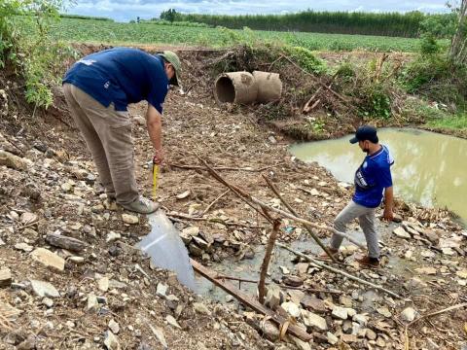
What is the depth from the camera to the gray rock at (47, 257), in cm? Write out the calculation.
Edges: (31, 252), (64, 267)
True size across the view ≈ 24.7 cm
Apparent size = √((64 - 31)² + (267 - 252)²) = 36 px
Focal length ≈ 430 px
Depth = focal length · true size / apparent size = 430 · 24.7 / 36 = 295.0 cm
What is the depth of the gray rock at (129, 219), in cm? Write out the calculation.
Edges: (121, 217), (139, 220)
True size across the view ≈ 15.7 cm
Apparent size = √((139 - 121)² + (220 - 217)²) = 18 px
Depth = focal length · true size / apparent size = 430 · 15.7 / 18 = 375.1 cm
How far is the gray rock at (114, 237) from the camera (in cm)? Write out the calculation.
Edges: (105, 238), (120, 235)
True size across the view ≈ 12.9 cm
Apparent size = √((120 - 105)² + (238 - 235)²) = 15 px
Depth = focal length · true size / apparent size = 430 · 12.9 / 15 = 369.8 cm
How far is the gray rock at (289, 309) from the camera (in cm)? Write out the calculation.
Edges: (281, 303), (300, 314)
True size across the view ≈ 19.2 cm
Apparent size = √((300 - 281)² + (314 - 303)²) = 22 px
Depth = focal length · true size / apparent size = 430 · 19.2 / 22 = 375.3 cm
